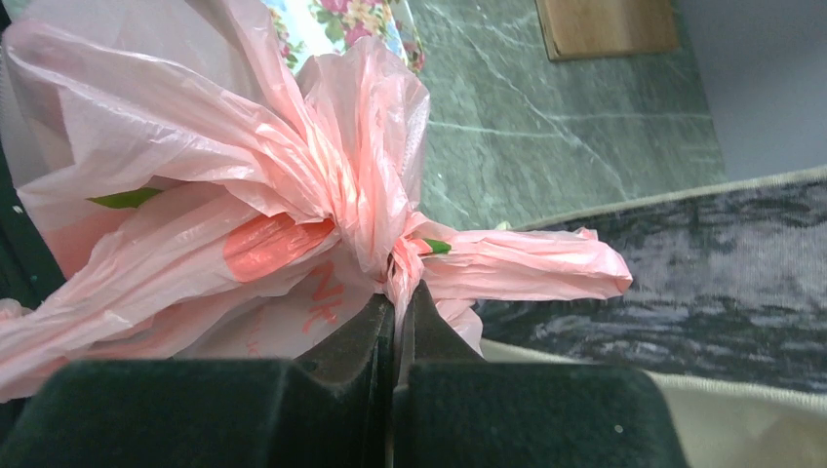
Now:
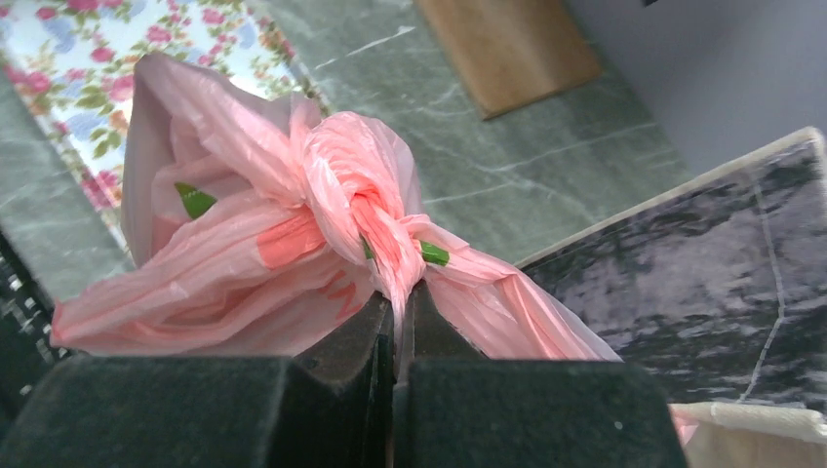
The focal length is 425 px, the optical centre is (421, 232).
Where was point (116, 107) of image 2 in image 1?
out of view
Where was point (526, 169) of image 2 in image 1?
[578, 125]
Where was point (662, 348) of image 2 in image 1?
[732, 331]
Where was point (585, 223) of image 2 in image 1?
[620, 197]
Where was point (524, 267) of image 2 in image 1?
[569, 221]
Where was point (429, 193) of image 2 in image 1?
[479, 121]
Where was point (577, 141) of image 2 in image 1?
[633, 112]
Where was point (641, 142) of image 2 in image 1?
[691, 132]
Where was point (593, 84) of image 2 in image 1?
[664, 57]
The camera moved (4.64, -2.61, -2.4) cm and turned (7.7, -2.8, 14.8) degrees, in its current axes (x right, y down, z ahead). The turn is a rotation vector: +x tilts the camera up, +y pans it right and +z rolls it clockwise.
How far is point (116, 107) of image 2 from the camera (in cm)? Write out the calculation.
Match in image 1: out of view, so can't triangulate
Depth ≈ 35.5 cm
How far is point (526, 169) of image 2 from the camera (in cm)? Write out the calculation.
Match in image 1: (578, 125)
Lens distortion: small
Corrected for the turn = (578, 125) rotated by (-7.7, 2.8, -14.8) degrees = (572, 144)
Disparity in x = 572 - 526 = 46 px
Pixels from centre = 572 - 421 = 151 px
Depth = (focal length × move right - pixels from centre × move ahead) / disparity = (425 × 4.64 - 151 × (-2.4)) / 46 = (1972 - (-362.4)) / 46 = 2334.4 / 46 = 50.7 cm
